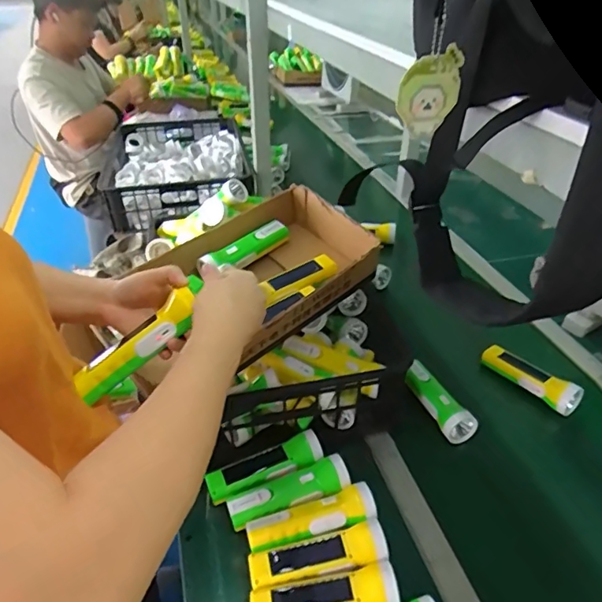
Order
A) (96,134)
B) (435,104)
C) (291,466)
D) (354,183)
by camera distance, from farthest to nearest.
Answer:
1. (96,134)
2. (291,466)
3. (354,183)
4. (435,104)

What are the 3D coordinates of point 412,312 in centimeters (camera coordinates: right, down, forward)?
(23.2, 2.4, 104.1)

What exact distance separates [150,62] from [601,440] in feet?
8.46

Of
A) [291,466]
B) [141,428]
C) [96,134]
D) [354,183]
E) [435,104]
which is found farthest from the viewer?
[96,134]

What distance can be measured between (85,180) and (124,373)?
1574 millimetres

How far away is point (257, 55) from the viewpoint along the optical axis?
1.22 meters

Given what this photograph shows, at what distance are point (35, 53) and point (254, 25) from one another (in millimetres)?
891

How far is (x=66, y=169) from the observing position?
182.8cm

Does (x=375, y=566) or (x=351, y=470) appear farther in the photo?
(x=351, y=470)

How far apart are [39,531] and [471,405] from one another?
0.83m

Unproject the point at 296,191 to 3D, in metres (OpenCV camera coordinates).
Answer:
(-0.008, -0.195, 0.889)

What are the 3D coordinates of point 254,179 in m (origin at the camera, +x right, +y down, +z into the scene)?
(-0.128, -0.339, 1.395)

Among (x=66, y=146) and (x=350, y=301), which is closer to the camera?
(x=350, y=301)

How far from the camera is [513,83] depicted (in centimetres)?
40.6

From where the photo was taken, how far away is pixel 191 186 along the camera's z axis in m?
1.34

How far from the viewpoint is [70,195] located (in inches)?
76.74

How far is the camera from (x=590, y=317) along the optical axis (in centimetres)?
103.3

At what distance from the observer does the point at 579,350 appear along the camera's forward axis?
960mm

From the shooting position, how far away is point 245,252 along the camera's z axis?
0.84 meters

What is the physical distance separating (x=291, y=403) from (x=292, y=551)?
8.13 inches

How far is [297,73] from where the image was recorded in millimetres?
2713

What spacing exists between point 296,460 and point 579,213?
0.53m

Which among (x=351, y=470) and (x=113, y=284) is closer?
(x=113, y=284)
